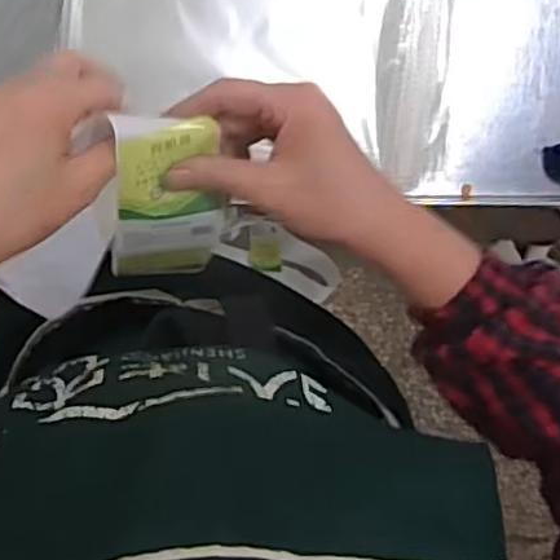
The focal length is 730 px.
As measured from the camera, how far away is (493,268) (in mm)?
389

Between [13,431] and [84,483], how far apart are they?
0.059 metres

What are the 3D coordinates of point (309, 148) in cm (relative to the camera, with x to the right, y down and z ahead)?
(1.4, -6.7, 37.0)

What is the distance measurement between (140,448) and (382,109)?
315mm

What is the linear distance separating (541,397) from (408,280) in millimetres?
87

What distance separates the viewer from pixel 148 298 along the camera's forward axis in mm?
518

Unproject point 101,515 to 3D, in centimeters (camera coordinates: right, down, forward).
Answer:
(-6.9, 8.7, 28.3)

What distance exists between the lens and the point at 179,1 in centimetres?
49.3

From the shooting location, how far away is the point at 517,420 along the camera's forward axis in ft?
1.343

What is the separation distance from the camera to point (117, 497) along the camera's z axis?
0.952ft

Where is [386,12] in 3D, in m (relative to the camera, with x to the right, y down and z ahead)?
(0.073, -0.189, 0.511)

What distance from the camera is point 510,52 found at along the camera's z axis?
1.814ft

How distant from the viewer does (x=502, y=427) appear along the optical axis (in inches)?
16.39

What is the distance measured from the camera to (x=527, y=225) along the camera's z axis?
1.398 m

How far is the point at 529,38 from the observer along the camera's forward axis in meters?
0.553
